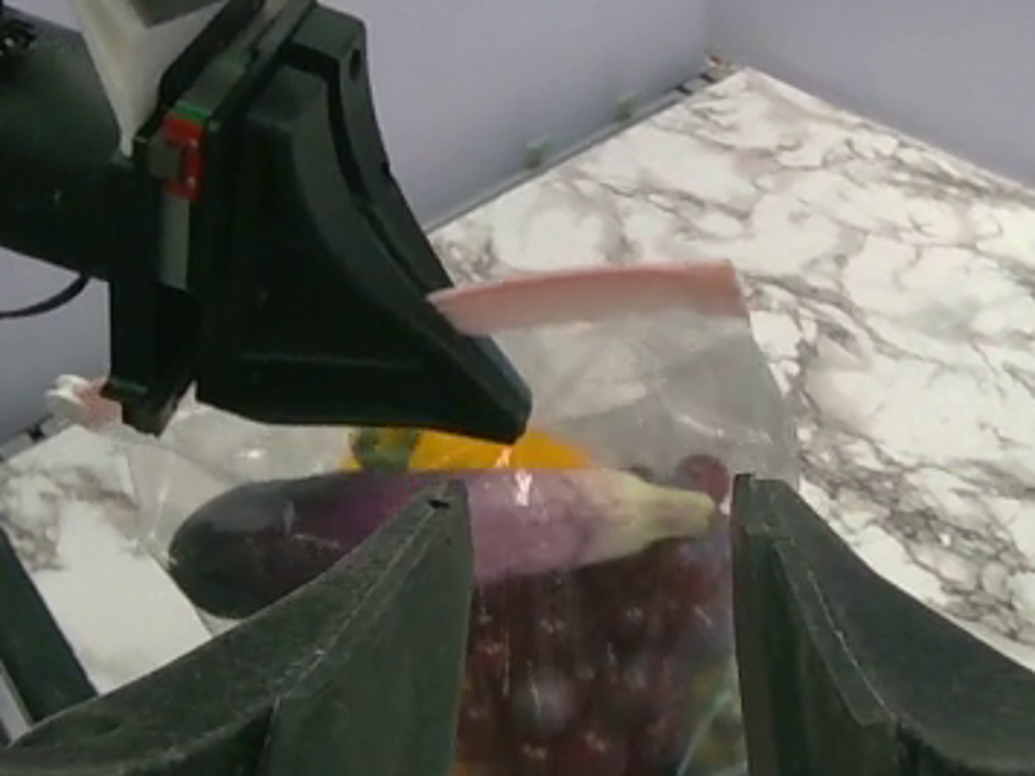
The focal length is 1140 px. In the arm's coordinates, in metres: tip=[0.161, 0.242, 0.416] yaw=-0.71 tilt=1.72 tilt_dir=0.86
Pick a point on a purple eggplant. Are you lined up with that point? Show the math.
Purple eggplant: at (257, 542)
Spot straight below the gripper: below the picture
Error right in the picture ≈ -0.113 m
Error up in the picture ≈ 0.106 m
Picture right, in the arm's axes = (cos(yaw), sin(yaw)) = (cos(-0.71), sin(-0.71)) = (0.758, -0.652)
Picture up, in the arm's axes = (-sin(yaw), cos(yaw)) = (0.652, 0.758)
Move = error right * picture right + error up * picture up = -0.113 * (0.758, -0.652) + 0.106 * (0.652, 0.758) = (-0.017, 0.154) m
Target = tip + move = (0.161, 0.242) + (-0.017, 0.154) = (0.144, 0.396) m
Distance to move = sqrt((-0.017)^2 + 0.154^2) = 0.155 m
Lined up (within 0.02 m)? 0.155 >= 0.02, so no
